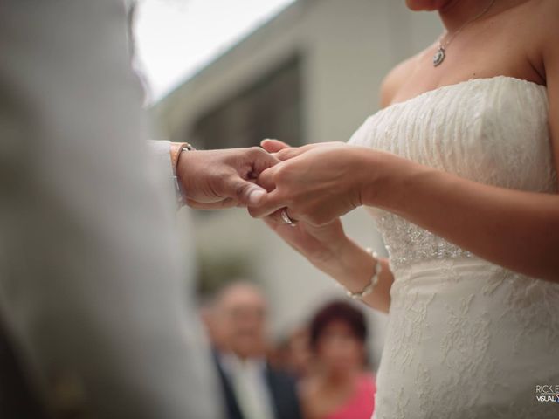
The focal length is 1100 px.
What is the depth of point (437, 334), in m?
1.055
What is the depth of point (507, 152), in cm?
103.1
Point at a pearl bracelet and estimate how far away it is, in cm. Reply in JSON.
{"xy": [372, 279], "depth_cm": 123.6}
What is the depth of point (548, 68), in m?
1.027
